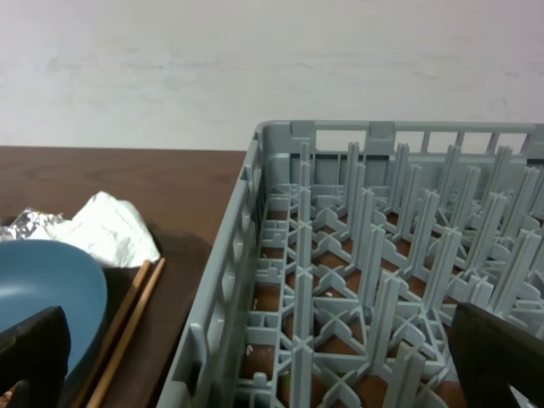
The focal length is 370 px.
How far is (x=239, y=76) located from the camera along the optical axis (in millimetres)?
567

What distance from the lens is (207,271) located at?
21.8cm

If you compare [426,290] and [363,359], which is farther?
[426,290]

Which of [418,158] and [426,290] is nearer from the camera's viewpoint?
[426,290]

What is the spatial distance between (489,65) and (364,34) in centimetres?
18.3

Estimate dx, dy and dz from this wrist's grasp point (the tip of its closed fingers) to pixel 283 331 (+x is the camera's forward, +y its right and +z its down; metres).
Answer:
(0.196, 0.012, 0.066)

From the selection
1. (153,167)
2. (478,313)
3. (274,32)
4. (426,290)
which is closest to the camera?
(478,313)

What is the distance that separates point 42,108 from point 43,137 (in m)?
0.057

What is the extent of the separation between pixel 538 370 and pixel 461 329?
0.064ft

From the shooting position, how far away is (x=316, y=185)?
1.583 ft

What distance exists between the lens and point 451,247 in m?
0.269

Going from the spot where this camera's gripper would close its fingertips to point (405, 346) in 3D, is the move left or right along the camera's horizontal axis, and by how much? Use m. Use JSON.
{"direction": "right", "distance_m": 0.096}

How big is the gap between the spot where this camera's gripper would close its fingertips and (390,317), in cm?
18.3

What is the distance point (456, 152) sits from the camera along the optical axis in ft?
1.380

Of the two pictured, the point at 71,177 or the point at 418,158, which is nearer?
the point at 418,158

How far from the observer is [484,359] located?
0.262ft

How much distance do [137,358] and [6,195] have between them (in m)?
0.381

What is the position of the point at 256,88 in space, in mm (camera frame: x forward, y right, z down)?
(574, -24, -180)

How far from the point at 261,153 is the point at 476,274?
0.247 meters

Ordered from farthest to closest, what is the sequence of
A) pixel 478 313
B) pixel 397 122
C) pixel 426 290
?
pixel 397 122 > pixel 426 290 > pixel 478 313

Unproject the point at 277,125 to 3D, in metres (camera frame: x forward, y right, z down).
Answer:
(0.453, 0.006, -0.097)

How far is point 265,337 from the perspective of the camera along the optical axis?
0.931 ft

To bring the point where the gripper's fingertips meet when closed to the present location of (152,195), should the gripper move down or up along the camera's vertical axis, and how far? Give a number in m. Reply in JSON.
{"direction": "up", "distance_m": 0.046}

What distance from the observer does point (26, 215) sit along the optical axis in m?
0.407

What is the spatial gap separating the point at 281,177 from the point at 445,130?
0.204 metres

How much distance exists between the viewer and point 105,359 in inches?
10.89

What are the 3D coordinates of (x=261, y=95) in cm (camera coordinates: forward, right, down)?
(58.0, -1.7, -17.1)
